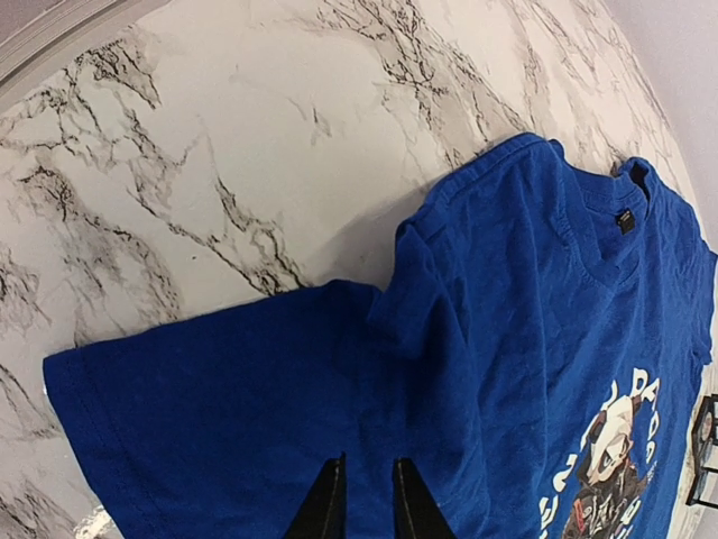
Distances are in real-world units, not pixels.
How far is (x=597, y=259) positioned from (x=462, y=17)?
0.173 metres

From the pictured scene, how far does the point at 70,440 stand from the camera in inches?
3.86

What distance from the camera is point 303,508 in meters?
0.068

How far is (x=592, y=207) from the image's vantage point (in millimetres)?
210

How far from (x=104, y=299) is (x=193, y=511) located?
8.6 centimetres

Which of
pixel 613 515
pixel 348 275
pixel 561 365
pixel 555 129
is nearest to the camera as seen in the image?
pixel 348 275

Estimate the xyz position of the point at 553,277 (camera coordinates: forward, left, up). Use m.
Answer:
(0.199, -0.107, -0.001)

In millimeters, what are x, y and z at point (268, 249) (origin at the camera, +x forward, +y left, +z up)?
(137, 36, 10)

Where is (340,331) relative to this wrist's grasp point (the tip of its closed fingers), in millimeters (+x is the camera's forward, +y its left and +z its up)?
(53, 11, 32)

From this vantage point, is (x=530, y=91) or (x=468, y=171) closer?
(x=468, y=171)

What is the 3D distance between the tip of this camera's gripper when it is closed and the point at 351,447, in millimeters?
57

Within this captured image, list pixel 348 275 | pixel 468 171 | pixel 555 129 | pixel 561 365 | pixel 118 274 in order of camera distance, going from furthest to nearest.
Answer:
pixel 555 129 > pixel 561 365 > pixel 468 171 > pixel 348 275 > pixel 118 274

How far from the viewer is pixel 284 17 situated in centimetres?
14.2

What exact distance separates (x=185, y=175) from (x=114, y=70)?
0.185 ft

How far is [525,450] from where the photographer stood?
0.171 metres

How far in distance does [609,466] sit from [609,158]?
0.250 m

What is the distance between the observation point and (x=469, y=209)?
0.566 feet

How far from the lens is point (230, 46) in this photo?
13.1cm

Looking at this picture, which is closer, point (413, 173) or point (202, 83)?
point (202, 83)

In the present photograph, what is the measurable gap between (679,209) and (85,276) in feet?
1.595

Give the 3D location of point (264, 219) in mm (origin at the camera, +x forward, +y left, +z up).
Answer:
(137, 38, 21)

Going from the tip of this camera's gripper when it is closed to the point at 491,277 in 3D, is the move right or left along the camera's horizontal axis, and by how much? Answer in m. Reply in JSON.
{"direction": "right", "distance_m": 0.059}

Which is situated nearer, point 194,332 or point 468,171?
point 194,332

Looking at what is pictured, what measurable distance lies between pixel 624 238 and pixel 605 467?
0.590 ft

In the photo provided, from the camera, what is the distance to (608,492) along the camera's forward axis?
24.3 centimetres

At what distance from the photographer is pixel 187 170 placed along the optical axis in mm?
125

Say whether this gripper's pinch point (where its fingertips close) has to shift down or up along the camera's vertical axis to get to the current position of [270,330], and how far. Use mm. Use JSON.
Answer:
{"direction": "up", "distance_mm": 33}
